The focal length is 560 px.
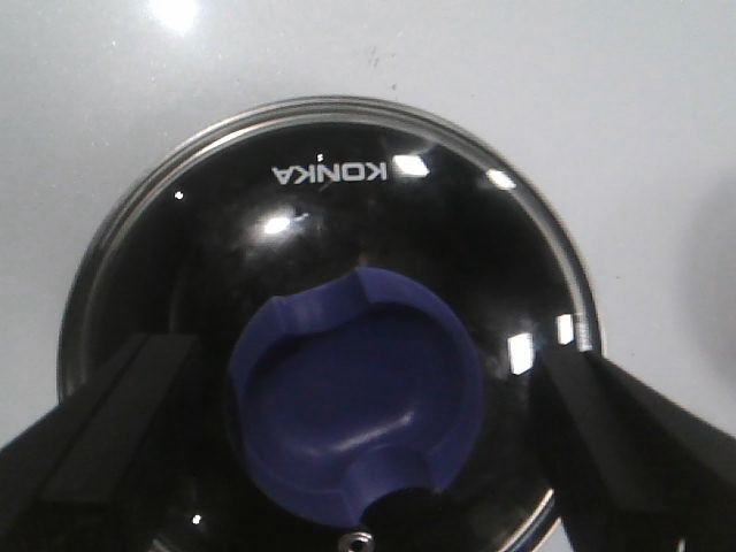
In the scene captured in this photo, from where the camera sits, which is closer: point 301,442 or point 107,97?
point 301,442

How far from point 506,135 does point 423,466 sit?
195 mm

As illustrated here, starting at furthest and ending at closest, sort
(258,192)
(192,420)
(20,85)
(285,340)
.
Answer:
(20,85) → (258,192) → (285,340) → (192,420)

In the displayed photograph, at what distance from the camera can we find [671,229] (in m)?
0.29

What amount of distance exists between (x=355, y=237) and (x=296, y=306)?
5.0cm

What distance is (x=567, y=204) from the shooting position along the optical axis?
0.945 ft

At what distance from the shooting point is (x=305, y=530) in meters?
0.17

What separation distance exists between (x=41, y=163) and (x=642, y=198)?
0.29m

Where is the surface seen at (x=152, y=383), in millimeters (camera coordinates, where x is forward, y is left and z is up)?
(91, 35, -21)

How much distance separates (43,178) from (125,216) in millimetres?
112

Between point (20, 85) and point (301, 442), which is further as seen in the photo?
point (20, 85)

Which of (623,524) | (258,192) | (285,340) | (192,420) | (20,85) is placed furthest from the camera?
(20,85)

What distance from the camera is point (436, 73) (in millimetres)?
284

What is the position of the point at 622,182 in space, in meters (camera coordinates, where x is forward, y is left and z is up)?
(0.292, -0.130, 0.035)

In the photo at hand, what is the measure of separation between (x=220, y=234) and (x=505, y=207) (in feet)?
0.31

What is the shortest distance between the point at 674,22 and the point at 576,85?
0.07 metres

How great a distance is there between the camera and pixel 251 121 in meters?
0.19

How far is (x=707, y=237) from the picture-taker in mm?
294

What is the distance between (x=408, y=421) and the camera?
138mm

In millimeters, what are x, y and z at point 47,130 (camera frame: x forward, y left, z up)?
(265, 149, 56)

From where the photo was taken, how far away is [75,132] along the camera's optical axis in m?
0.27

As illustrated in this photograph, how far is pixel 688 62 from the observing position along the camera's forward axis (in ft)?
0.98

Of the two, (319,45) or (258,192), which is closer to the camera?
(258,192)
